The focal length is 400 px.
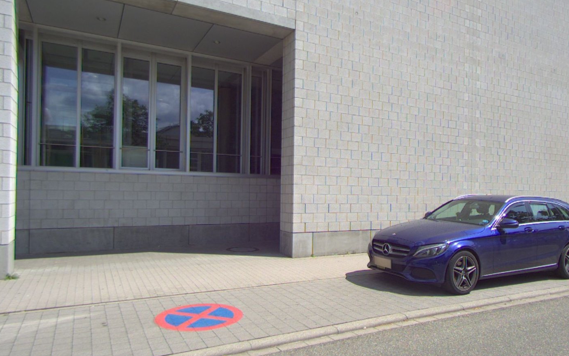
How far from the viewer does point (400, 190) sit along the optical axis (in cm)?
998

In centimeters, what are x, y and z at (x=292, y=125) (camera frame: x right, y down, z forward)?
(18, -108, 867)

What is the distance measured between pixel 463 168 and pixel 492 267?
5.41 meters

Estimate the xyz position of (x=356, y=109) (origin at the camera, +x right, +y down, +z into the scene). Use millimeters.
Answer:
(1693, -1543, 9389)

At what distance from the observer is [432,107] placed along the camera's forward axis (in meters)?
10.5

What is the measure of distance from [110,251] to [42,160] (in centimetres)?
279

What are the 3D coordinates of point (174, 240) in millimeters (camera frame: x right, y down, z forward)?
(-2670, 1481, 10001)

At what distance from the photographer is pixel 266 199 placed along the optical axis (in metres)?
11.2

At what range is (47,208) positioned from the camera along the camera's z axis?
9041mm

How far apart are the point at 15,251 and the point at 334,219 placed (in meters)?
6.52

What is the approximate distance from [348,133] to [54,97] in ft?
22.0

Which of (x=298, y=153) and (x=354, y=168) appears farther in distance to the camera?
(x=354, y=168)

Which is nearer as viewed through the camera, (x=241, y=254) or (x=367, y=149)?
(x=241, y=254)

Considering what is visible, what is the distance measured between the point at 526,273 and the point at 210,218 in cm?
727

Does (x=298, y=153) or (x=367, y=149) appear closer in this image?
(x=298, y=153)

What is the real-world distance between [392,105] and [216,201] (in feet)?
16.6

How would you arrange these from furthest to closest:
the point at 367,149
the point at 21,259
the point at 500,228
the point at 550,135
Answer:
the point at 550,135
the point at 367,149
the point at 21,259
the point at 500,228

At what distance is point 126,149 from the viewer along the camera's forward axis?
10.3 m

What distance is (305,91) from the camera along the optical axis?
28.9 feet

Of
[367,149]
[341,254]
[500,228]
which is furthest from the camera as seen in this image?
[367,149]

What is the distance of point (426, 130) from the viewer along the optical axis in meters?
10.4

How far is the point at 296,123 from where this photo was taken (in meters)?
8.73

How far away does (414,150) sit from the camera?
1020 centimetres
